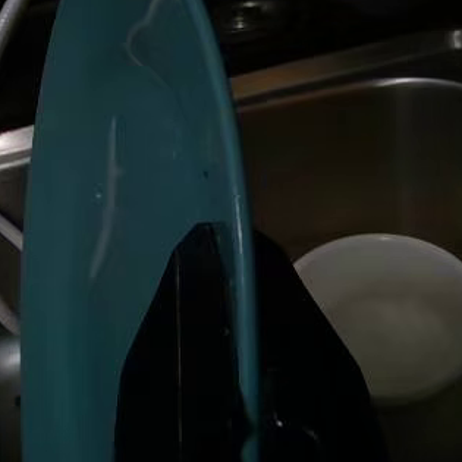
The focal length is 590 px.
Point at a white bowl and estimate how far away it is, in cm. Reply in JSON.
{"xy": [393, 314], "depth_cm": 42.3}
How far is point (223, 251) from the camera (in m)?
0.08
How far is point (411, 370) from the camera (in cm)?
38.6
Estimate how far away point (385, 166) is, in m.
0.45
